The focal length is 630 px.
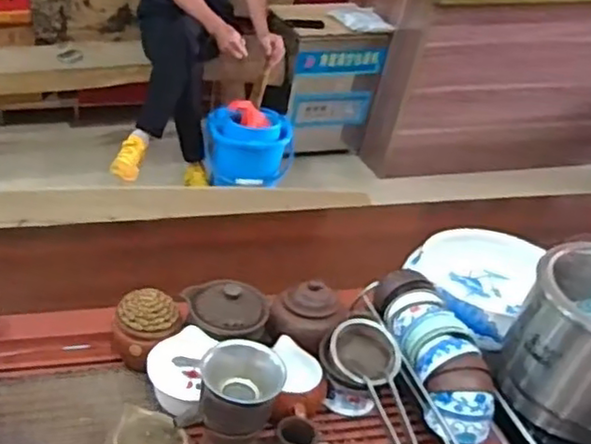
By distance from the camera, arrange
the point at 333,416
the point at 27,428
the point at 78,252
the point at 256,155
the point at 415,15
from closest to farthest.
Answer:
the point at 27,428, the point at 333,416, the point at 78,252, the point at 256,155, the point at 415,15

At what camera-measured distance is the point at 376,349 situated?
69.0 cm

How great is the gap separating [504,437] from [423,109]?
214.5 centimetres

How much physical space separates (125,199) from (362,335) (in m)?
1.10

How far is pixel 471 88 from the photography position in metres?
2.69

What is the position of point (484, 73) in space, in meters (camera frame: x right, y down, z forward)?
(0.646, -0.515, 2.670)

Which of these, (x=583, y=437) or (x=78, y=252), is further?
(x=78, y=252)

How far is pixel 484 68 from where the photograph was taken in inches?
104.54

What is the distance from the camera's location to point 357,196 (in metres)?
1.83

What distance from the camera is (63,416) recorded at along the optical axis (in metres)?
0.60

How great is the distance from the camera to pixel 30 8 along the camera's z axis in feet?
8.53

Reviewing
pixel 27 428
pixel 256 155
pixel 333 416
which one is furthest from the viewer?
pixel 256 155

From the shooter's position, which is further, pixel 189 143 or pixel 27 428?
pixel 189 143

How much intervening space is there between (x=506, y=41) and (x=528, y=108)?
33.2 centimetres

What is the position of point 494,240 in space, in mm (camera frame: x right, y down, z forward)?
(259, 35, 961)

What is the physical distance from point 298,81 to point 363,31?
0.964ft

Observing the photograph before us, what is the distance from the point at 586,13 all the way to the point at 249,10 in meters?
1.17

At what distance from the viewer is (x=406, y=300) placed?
0.72m

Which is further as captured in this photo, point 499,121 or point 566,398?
point 499,121

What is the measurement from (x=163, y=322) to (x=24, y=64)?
2.14 m

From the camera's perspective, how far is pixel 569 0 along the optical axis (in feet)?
8.50

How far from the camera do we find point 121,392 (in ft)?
2.07

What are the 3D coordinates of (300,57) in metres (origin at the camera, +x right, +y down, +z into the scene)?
(-0.014, -0.630, 2.706)
